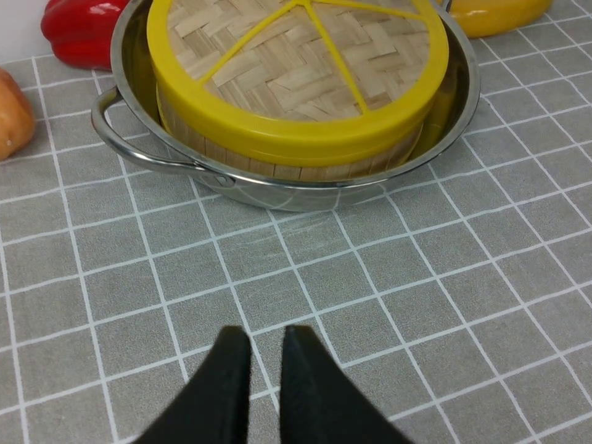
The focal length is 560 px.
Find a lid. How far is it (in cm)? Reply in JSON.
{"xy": [301, 79], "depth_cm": 36.0}
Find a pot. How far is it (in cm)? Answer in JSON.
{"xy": [263, 192], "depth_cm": 36.2}
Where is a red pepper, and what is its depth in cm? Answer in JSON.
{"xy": [79, 20], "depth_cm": 44.6}
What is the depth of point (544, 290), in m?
0.398
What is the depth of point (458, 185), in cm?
44.7
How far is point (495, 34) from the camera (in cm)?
55.9
